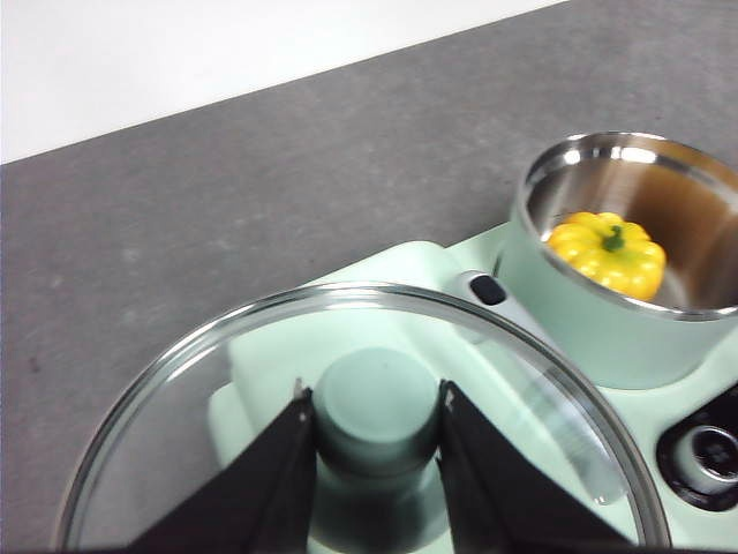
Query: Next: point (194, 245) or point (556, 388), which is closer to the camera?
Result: Point (556, 388)
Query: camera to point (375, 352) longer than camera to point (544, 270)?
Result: No
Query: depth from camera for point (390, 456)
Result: Around 11 cm
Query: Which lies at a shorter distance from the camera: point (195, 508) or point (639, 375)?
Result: Point (195, 508)
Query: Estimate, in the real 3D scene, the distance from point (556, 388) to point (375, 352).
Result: Around 8 cm
